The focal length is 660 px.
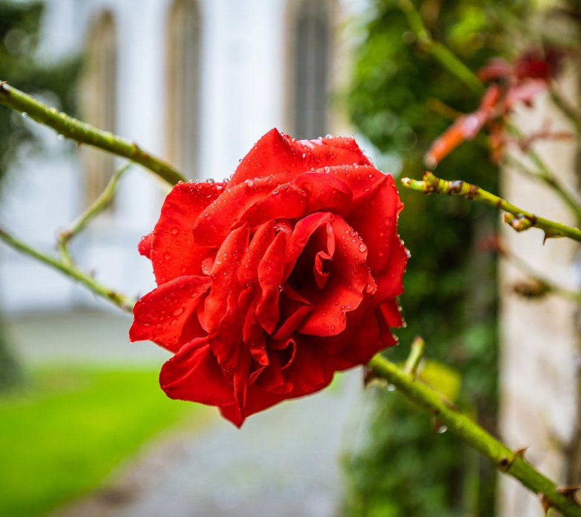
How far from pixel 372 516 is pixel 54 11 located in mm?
9975

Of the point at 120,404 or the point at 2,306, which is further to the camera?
the point at 2,306

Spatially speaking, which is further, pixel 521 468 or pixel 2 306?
pixel 2 306

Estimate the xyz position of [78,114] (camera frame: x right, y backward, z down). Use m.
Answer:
(-2.19, -6.85, -1.49)

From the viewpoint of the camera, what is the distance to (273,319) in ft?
0.81

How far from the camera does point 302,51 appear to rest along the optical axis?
8461 millimetres

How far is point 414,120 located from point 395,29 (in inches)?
8.1

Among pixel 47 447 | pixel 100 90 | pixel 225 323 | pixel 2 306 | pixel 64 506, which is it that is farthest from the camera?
pixel 100 90

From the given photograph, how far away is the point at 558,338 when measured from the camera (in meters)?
0.87

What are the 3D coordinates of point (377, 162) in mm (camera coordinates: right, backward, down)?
(229, -1733, -251)

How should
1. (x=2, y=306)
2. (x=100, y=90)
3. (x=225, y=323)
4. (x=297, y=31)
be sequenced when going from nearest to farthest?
(x=225, y=323) < (x=2, y=306) < (x=297, y=31) < (x=100, y=90)

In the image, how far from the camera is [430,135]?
1.54 m

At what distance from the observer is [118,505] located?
2877 millimetres

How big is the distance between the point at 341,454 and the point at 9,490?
1.74 meters

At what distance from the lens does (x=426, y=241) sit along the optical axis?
1.69 meters

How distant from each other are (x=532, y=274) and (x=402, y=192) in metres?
0.90

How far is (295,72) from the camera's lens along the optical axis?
8422 mm

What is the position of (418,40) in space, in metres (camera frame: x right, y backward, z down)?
(0.15, -0.79, -0.26)

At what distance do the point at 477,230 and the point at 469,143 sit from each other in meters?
0.33

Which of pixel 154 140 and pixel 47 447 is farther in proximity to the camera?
pixel 154 140

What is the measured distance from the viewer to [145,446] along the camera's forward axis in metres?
3.66

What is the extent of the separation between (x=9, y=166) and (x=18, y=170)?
47 cm

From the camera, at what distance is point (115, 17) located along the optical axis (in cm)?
985
